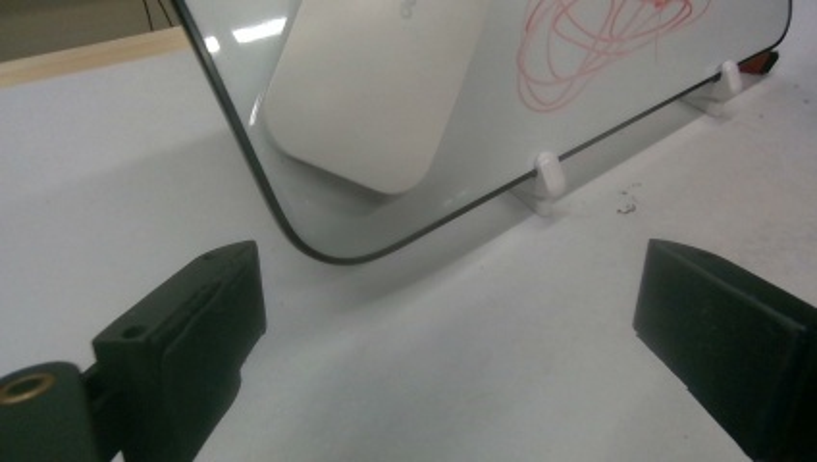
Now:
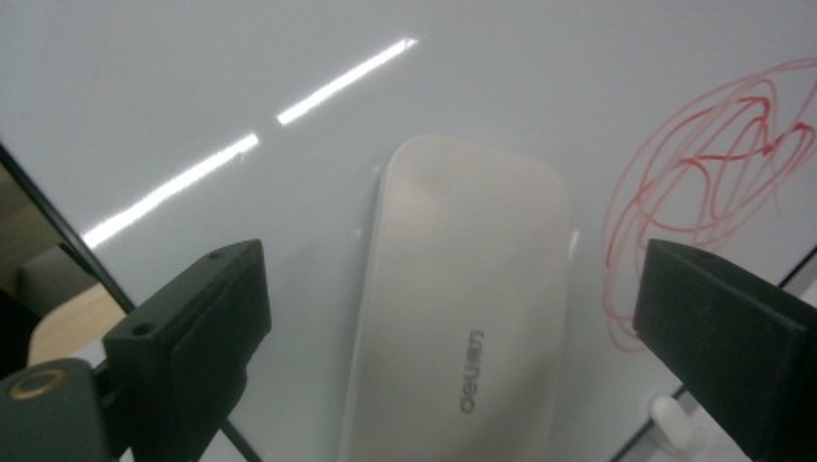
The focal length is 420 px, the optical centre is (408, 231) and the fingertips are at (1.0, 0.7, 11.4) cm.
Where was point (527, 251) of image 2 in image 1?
out of view
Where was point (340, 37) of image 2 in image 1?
out of view
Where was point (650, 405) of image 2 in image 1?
[537, 156]
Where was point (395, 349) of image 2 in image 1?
out of view
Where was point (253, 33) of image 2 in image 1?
out of view
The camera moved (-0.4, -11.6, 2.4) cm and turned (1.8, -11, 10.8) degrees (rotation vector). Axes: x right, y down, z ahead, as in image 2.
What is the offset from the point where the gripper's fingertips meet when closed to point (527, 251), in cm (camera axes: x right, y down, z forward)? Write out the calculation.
Match in image 1: out of view, so can't triangulate
Estimated depth ≈ 14.2 cm
Right of the camera = (x − centre x) × depth ÷ focal length = (527 − 408) × 14.2 ÷ 420 = 4.0 cm
Down from the camera = (y − centre y) × depth ÷ focal length = (251 − 231) × 14.2 ÷ 420 = 0.7 cm
From the fingertips = (right, down, depth) − fingertips = (4.0, 0.7, 14.2) − (1.0, 0.7, 11.4) = (3.0, 0.0, 2.8) cm
Would the fingertips close on that exact spot? no
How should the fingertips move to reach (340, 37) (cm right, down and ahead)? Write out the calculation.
Match in image 1: out of view, so can't triangulate
Estimated depth ≈ 13.8 cm
Right of the camera = (x − centre x) × depth ÷ focal length = (340 − 408) × 13.8 ÷ 420 = -2.2 cm
Down from the camera = (y − centre y) × depth ÷ focal length = (37 − 231) × 13.8 ÷ 420 = -6.4 cm
From the fingertips = (right, down, depth) − fingertips = (-2.2, -6.4, 13.8) − (1.0, 0.7, 11.4) = (-3.2, -7.1, 2.4) cm
Would the fingertips close on that exact spot? no
